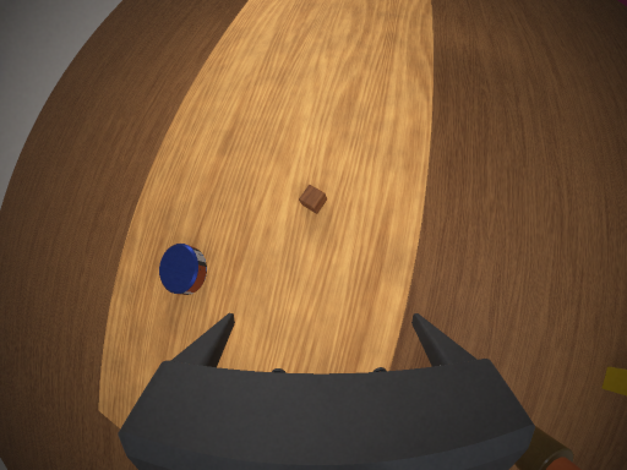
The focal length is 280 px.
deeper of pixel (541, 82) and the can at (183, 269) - pixel (541, 82)
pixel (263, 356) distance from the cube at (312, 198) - 9.9 in
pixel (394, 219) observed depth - 16.1 in
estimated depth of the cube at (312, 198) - 16.1 in
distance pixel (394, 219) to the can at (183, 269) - 13.5 in
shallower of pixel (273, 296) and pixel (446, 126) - pixel (273, 296)
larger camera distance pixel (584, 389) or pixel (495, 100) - pixel (495, 100)
